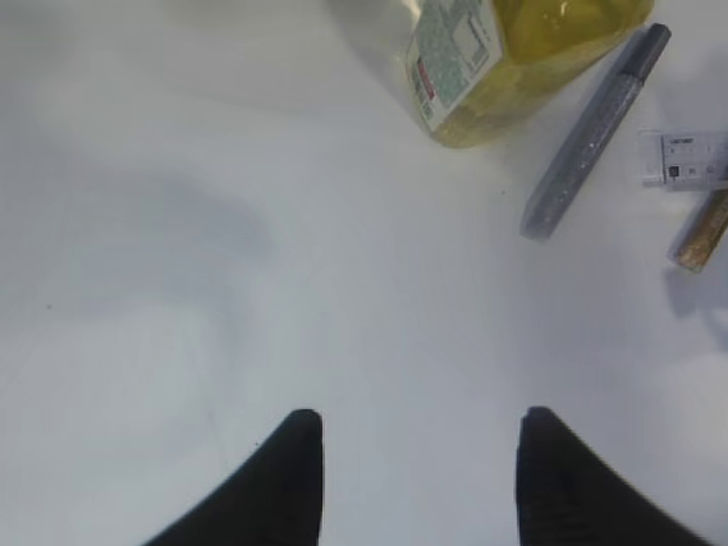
Do you know how wide the silver glue pen at [601, 120] is? A rough figure will do.

The silver glue pen at [601, 120] is roughly 2 centimeters across.

